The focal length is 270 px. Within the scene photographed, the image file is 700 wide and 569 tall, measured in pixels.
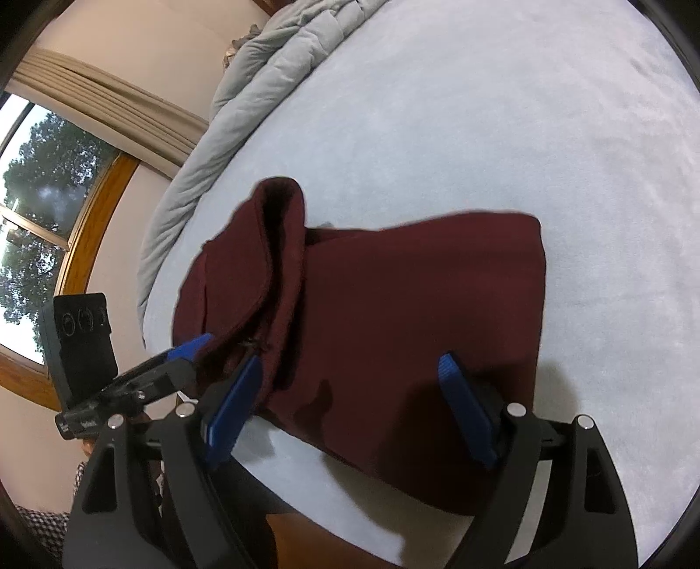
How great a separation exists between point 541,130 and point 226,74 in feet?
3.538

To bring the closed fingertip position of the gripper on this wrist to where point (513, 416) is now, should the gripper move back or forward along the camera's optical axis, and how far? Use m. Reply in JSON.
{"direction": "back", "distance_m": 0.063}

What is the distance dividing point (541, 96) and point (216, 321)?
387 millimetres

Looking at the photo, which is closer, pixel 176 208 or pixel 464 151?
pixel 464 151

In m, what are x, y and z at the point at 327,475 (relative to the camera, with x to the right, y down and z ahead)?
(-0.019, 0.153, 0.182)

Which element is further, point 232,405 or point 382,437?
point 382,437

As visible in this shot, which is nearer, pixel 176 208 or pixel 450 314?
pixel 450 314

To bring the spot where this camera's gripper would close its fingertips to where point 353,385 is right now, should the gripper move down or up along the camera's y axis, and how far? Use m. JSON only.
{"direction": "down", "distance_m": 0.026}

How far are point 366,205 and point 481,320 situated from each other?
163mm

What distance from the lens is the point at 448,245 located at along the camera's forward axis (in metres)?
0.155

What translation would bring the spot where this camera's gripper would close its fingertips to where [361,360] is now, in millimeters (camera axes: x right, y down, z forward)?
(5, 9, 40)

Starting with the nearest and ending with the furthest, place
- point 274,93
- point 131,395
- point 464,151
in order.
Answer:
1. point 131,395
2. point 464,151
3. point 274,93

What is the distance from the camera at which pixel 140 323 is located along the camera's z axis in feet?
2.203

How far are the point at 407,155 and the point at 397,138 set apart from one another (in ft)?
0.117

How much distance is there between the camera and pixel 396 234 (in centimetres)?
17.8

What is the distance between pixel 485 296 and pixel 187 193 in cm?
76.2

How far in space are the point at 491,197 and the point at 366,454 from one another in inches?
7.64

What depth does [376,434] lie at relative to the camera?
144 millimetres

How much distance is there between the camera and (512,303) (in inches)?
4.97

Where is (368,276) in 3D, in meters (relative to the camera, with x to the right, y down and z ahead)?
(0.011, -0.008, 0.184)

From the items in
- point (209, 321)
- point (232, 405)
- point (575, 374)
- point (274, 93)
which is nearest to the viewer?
point (232, 405)

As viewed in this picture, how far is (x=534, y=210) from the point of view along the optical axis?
0.478 feet

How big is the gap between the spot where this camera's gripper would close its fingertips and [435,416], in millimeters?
54

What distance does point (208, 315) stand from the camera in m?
0.259

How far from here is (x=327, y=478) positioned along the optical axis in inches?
7.11

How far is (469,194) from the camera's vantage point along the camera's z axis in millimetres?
184

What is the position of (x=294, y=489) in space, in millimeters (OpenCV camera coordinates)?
(-53, 186, 194)
